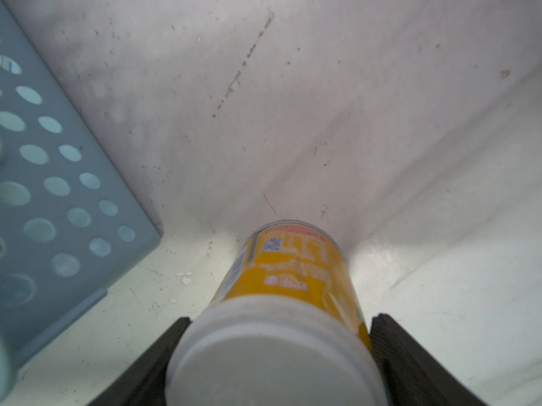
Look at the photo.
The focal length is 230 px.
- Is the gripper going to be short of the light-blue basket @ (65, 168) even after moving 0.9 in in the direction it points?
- yes
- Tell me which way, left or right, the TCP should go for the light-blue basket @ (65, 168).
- It's left for the light-blue basket @ (65, 168).
